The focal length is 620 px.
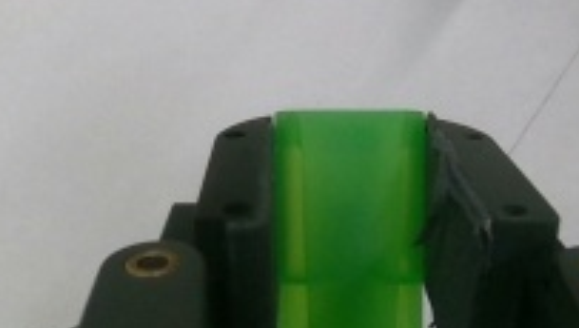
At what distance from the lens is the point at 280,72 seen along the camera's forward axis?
0.230 m

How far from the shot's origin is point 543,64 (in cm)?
22.0

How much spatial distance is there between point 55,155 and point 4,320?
0.199 feet

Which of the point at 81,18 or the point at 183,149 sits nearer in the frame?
the point at 183,149

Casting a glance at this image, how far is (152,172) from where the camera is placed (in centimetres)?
21.6

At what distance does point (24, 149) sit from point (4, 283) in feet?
0.166

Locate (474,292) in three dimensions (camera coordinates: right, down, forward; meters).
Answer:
(0.025, 0.017, 0.082)

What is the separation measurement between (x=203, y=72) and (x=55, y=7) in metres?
0.072

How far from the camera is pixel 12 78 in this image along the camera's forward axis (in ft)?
0.794

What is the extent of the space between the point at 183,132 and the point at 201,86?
20 mm

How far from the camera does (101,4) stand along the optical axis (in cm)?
25.5

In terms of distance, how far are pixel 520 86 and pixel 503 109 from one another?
0.037 feet

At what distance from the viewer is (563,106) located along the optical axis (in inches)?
8.28

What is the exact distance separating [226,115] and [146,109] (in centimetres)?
3.0

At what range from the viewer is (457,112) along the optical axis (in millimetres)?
214

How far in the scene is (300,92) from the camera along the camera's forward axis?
0.225 meters

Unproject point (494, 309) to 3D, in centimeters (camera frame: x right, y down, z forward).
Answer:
(2.8, 2.0, 8.2)

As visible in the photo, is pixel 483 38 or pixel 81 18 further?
pixel 81 18

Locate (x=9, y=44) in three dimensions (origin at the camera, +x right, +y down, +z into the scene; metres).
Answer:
(-0.109, -0.046, 0.250)

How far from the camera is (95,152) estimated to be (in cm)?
22.2

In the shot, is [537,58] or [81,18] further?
[81,18]
